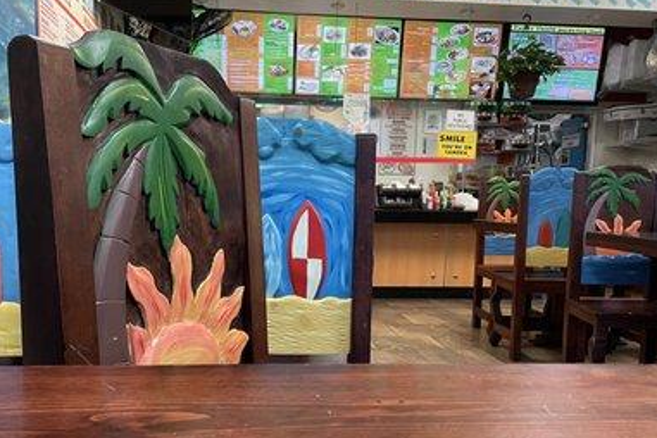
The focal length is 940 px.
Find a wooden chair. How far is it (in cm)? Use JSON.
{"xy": [133, 207], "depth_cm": 139.5}
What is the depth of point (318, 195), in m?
1.943
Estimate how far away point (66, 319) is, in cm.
129.9
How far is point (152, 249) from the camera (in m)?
1.422
